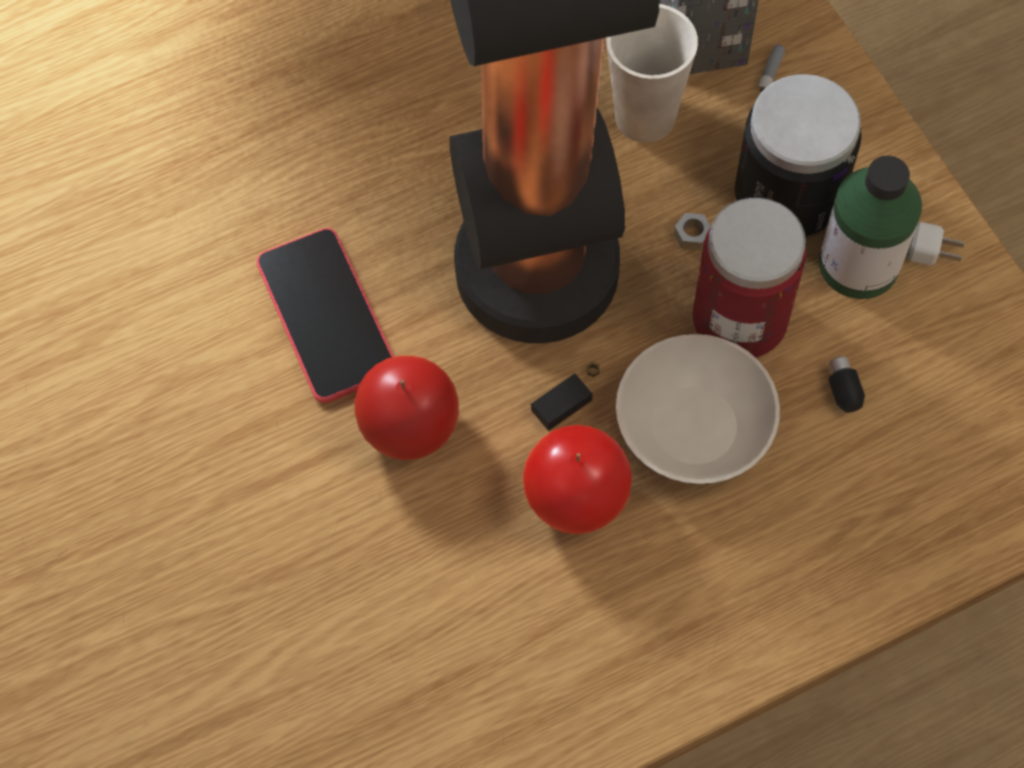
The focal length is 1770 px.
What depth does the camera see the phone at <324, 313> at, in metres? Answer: 1.38 m
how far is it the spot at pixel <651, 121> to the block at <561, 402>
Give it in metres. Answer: 0.25 m
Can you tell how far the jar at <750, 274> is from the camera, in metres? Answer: 1.25 m
